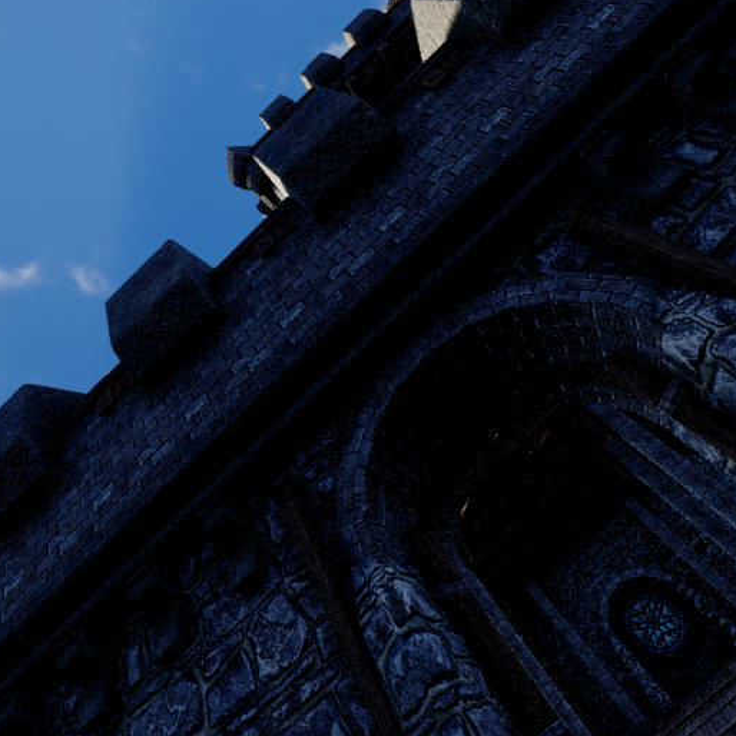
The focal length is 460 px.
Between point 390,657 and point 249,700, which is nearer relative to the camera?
point 390,657

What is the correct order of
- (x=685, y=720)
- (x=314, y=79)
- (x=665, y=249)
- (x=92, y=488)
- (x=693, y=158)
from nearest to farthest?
(x=665, y=249), (x=693, y=158), (x=92, y=488), (x=685, y=720), (x=314, y=79)

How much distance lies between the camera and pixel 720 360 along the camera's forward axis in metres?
3.10

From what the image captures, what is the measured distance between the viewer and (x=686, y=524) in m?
17.3

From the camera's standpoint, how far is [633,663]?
52.5 ft

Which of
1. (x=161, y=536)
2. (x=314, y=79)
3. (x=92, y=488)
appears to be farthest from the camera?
(x=314, y=79)

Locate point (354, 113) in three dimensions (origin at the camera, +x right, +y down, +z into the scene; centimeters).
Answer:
(-17, -306, 553)

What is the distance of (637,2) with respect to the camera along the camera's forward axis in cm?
459

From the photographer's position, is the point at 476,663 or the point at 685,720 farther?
the point at 685,720

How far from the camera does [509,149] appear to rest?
4532 mm

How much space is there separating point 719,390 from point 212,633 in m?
4.71

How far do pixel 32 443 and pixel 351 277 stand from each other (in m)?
4.72

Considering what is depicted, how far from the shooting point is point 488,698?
10.7 ft

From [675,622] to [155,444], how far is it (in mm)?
20205

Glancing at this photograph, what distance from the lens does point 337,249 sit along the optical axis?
5216 mm

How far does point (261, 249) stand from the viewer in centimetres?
594

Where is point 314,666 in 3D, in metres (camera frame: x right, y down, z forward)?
(-0.42, 2.33, 3.57)

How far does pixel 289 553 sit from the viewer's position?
4178mm

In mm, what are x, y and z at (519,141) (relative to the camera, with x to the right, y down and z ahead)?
(1486, -2240, 4516)

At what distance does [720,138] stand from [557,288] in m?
1.91

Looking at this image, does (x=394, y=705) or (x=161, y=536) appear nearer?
(x=394, y=705)

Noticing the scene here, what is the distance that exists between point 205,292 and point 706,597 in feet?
64.3

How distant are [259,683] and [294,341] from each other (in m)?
3.06
